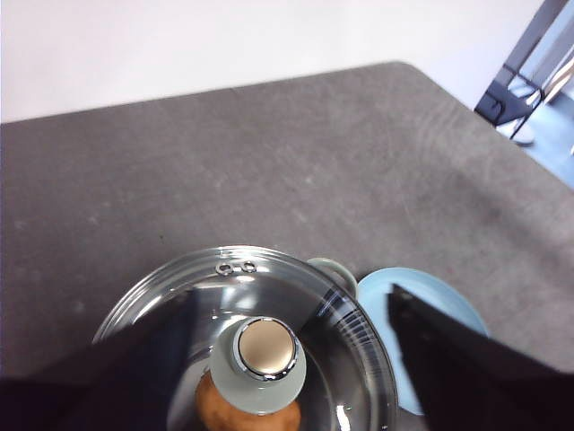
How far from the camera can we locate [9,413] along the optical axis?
55 mm

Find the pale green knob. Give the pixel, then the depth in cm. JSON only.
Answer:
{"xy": [260, 365], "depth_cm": 26.9}

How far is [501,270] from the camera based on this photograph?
65.8 cm

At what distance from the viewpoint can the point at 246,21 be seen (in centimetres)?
73.3

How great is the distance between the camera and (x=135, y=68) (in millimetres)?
675

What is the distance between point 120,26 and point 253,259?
1.469 ft

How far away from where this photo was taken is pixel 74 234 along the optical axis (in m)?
0.518

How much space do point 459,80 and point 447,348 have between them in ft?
4.908

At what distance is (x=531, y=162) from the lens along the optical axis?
905 mm

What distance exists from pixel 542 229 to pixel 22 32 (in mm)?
886

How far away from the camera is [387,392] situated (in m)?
0.345

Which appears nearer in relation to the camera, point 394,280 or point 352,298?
point 352,298

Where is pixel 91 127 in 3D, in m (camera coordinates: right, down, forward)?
(-0.320, -0.141, 0.650)

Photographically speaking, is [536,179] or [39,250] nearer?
[39,250]

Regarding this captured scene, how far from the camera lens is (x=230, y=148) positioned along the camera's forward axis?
697mm

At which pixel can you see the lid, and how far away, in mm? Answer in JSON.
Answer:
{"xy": [251, 306], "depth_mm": 402}

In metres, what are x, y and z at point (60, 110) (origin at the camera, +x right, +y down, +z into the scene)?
(-0.371, -0.167, 0.651)

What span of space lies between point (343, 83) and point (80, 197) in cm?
63.1

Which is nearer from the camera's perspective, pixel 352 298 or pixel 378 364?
pixel 378 364
